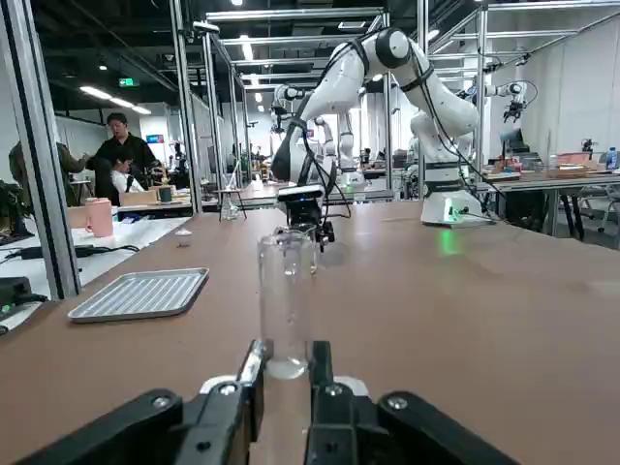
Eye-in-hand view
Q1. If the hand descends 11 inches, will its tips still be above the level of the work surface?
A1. no

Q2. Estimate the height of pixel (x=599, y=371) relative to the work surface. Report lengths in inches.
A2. approximately 0.0 inches

